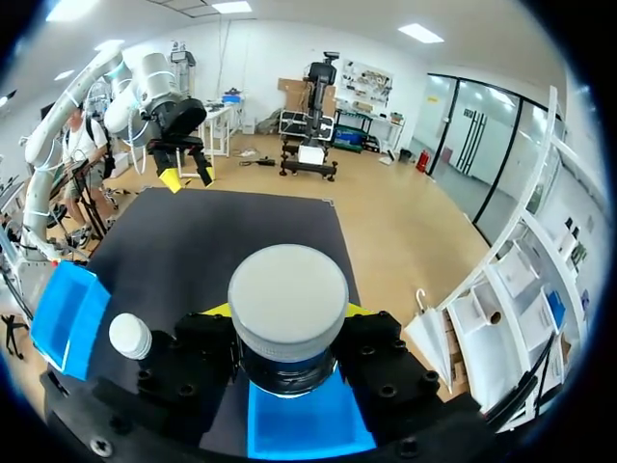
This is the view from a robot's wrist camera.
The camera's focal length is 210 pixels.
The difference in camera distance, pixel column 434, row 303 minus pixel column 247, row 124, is -2.3 metres.
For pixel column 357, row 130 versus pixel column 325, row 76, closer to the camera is pixel column 325, row 76.
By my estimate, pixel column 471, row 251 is 1.8 metres from the camera.
